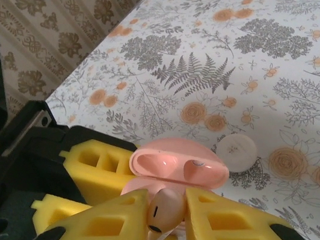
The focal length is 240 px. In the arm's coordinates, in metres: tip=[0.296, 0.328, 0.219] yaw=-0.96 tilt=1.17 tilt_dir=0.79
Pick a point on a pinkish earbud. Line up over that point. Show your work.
Pinkish earbud: pixel (165, 210)
Where the gripper would land: (166, 199)
Offset right in the image ≈ 0.003 m
Offset up in the image ≈ -0.007 m
Image right, in the arm's axes = (cos(yaw), sin(yaw)) = (cos(-0.96), sin(-0.96)) = (0.574, -0.819)
Image up, in the arm's axes = (-sin(yaw), cos(yaw)) = (0.819, 0.574)
Move = offset right · image right + offset up · image up = 0.003 · (0.574, -0.819) + (-0.007) · (0.819, 0.574) = (-0.004, -0.006) m
Goal = tip + move = (0.296, 0.328) + (-0.004, -0.006) = (0.292, 0.322) m
Distance to move = √((-0.004)² + (-0.006)²) = 0.007 m
Lined up before moving (within 0.02 m)? 0.007 < 0.02, so yes
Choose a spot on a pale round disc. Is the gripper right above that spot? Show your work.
Pale round disc: pixel (237, 152)
Where the gripper would land: (166, 199)
Offset right in the image ≈ 0.023 m
Offset up in the image ≈ 0.110 m
Image right, in the arm's axes = (cos(yaw), sin(yaw)) = (cos(-0.96), sin(-0.96)) = (0.574, -0.819)
Image up, in the arm's axes = (-sin(yaw), cos(yaw)) = (0.819, 0.574)
Move = offset right · image right + offset up · image up = 0.023 · (0.574, -0.819) + 0.110 · (0.819, 0.574) = (0.103, 0.044) m
Goal = tip + move = (0.296, 0.328) + (0.103, 0.044) = (0.399, 0.372) m
Distance to move = √(0.103² + 0.044²) = 0.112 m
Lined up (within 0.02 m)? 0.112 ≥ 0.02, so no
